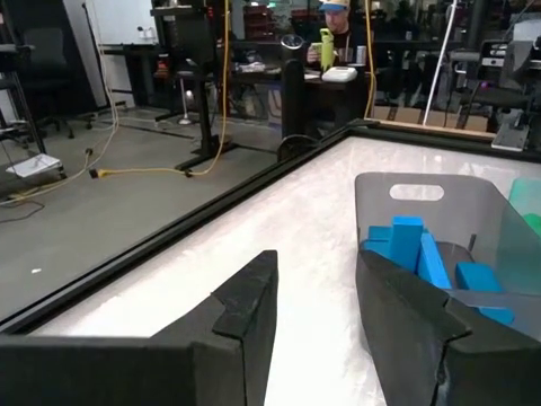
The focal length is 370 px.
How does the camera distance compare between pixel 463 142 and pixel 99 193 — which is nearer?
pixel 463 142

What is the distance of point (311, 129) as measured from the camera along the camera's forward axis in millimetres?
2536

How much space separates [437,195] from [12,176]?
3.920 meters

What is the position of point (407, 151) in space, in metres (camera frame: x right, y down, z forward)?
(0.269, -0.101, 0.709)

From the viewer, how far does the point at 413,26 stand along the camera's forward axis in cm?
311.7

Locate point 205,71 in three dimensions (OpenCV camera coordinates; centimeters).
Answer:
(-47.0, -95.7, 267.9)

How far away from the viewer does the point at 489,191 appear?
370 millimetres

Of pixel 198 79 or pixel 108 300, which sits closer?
pixel 108 300

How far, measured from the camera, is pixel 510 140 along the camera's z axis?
0.673m

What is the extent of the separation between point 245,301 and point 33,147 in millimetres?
4898

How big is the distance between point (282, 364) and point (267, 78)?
242.7cm

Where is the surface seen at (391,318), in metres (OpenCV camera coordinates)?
(0.027, 0.026, 0.080)

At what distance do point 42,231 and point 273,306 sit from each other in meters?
2.913

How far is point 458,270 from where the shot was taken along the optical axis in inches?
13.79

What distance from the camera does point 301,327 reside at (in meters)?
0.312

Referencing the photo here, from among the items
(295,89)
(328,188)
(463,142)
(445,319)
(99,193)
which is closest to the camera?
(445,319)

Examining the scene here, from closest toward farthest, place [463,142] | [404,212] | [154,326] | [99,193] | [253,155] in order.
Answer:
[154,326] → [404,212] → [463,142] → [99,193] → [253,155]

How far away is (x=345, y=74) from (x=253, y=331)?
238.5 centimetres

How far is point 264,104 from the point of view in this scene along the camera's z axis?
404.8 cm

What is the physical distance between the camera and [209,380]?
4.5 cm

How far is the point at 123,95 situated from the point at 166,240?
5.141m

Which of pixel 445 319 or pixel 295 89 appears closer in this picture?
pixel 445 319

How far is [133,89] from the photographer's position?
16.450 ft
